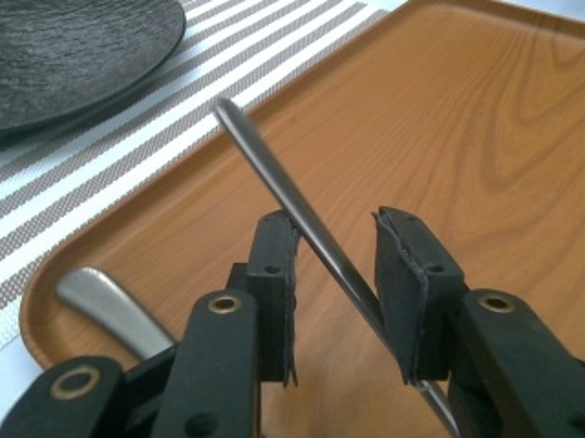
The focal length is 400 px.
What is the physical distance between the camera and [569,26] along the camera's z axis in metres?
0.293

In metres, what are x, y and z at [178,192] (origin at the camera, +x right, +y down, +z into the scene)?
(-0.054, -0.013, 0.189)

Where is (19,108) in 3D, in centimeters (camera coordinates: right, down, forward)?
(-15.1, -6.1, 21.8)

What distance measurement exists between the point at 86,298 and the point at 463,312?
0.442ft

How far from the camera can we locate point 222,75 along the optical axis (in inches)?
10.36

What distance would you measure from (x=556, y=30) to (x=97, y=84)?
328mm

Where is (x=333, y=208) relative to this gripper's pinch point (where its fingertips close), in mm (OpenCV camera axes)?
(9, -12, 71)

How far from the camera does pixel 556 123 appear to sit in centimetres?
22.6

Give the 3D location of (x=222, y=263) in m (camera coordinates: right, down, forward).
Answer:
(-0.029, 0.019, 0.165)

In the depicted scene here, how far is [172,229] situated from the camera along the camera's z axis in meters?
0.177

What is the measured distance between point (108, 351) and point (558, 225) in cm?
19.4

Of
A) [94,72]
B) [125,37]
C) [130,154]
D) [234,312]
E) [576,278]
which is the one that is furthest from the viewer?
[125,37]

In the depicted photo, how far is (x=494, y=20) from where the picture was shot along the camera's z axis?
314 millimetres

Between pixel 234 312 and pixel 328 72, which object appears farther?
pixel 328 72

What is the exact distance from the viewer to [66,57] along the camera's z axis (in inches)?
10.35

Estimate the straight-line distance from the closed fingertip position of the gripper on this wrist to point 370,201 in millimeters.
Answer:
80

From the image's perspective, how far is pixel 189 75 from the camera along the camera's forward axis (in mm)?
263

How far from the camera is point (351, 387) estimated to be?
0.133m

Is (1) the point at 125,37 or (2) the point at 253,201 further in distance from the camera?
(1) the point at 125,37

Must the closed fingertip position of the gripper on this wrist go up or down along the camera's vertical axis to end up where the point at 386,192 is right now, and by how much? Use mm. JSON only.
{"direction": "up", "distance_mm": 20}

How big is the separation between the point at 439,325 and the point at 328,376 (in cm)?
7.0

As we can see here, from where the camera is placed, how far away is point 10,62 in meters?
0.257

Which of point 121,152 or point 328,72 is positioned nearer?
point 121,152

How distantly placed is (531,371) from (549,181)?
0.574 feet

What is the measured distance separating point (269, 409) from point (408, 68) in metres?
0.229

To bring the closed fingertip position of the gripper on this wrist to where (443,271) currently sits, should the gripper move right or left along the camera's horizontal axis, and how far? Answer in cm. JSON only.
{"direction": "right", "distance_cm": 1.8}

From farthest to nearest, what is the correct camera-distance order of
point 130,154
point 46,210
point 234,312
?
point 130,154, point 46,210, point 234,312
